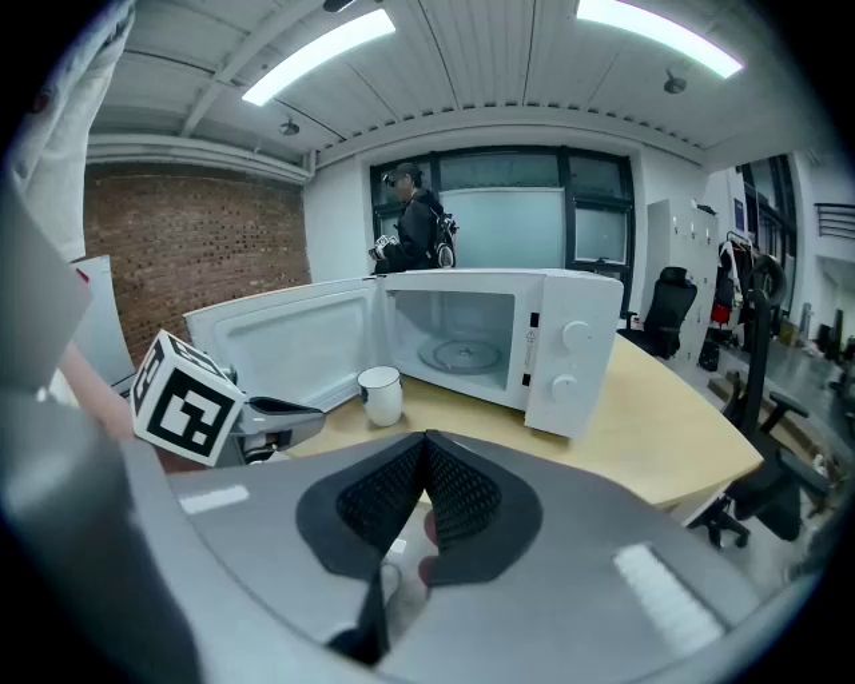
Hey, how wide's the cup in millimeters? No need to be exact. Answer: 66 mm
